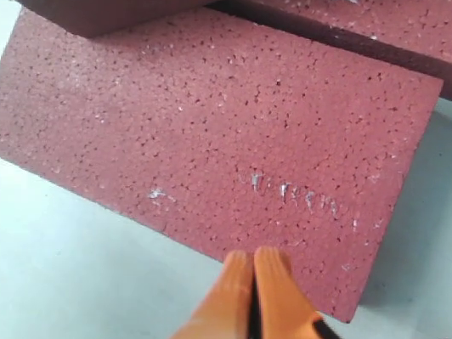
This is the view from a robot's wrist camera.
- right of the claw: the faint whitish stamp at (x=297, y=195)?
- yes
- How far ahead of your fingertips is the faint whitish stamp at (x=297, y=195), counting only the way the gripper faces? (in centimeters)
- Looks like 7.7 cm.
